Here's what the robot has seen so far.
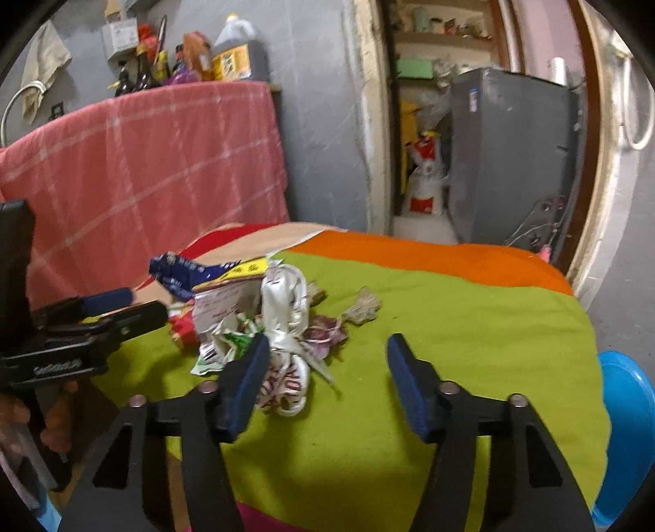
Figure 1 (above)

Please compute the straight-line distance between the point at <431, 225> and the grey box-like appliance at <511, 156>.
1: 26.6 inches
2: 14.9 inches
1
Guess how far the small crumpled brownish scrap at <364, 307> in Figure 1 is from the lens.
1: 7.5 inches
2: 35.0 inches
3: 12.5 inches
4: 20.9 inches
1
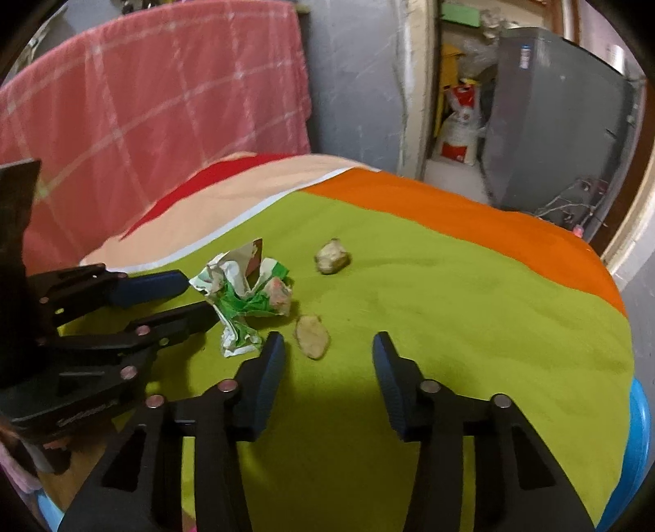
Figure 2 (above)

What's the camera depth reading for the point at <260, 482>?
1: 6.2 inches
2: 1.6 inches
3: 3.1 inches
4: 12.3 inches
3
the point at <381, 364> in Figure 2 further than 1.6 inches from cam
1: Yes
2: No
1
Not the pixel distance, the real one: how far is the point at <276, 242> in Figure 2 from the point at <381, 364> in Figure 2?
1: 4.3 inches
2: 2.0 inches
1
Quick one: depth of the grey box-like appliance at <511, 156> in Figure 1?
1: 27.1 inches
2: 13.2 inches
1
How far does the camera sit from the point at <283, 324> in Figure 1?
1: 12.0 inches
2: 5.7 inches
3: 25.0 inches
2
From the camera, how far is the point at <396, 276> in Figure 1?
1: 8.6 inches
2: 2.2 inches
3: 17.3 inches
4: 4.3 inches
1
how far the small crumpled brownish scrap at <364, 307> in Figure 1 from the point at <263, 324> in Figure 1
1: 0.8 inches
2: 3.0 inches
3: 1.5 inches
2
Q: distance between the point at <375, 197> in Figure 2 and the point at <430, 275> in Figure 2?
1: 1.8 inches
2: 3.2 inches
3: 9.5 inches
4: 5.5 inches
2
